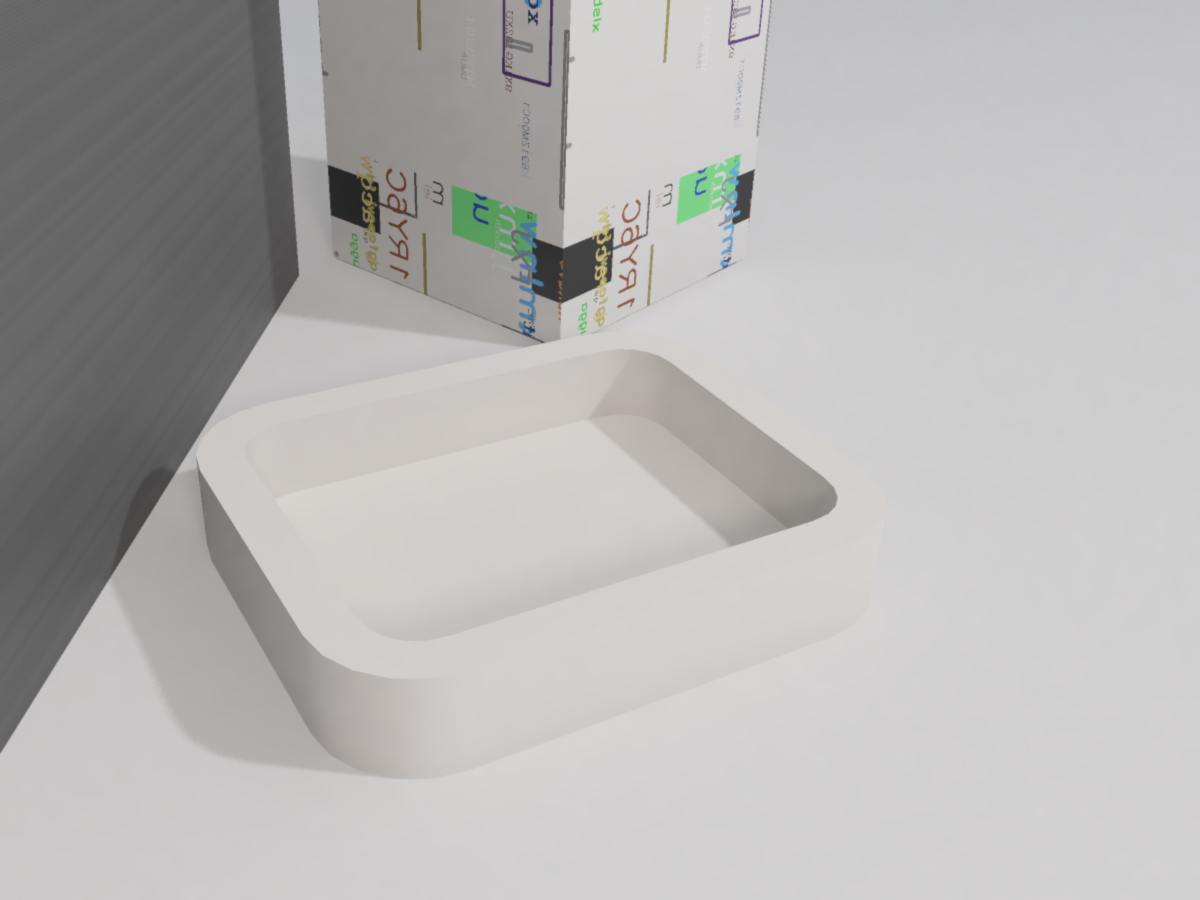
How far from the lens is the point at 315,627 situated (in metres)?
0.173

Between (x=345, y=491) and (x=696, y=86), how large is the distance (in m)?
0.120

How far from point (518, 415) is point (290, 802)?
0.300 feet

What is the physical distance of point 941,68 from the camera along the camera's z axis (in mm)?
494

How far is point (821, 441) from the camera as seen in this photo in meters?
0.220

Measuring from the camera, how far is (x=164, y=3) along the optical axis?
0.214 m

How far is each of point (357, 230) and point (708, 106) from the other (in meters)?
0.084

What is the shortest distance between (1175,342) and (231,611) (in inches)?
8.31

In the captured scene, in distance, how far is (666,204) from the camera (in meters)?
0.292

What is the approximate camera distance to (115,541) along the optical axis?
0.684 feet

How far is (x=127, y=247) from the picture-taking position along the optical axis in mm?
206

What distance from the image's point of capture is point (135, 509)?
0.709 feet

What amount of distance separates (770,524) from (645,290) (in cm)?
9.1

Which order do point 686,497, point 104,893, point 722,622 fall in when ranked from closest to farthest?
point 104,893
point 722,622
point 686,497

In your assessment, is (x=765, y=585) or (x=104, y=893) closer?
(x=104, y=893)

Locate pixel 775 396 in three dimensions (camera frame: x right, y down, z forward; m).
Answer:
(0.035, -0.011, 0.268)

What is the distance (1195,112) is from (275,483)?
36.8 cm

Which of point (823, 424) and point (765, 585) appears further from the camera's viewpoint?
point (823, 424)

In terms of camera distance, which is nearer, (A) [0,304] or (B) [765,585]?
(A) [0,304]

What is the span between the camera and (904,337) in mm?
294

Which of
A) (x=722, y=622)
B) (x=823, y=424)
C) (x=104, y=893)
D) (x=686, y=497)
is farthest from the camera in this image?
(x=823, y=424)

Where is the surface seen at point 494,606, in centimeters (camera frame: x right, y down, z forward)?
(-1.6, 2.3, 20.0)

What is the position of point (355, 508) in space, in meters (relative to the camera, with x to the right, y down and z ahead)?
(-0.040, 0.010, 0.221)
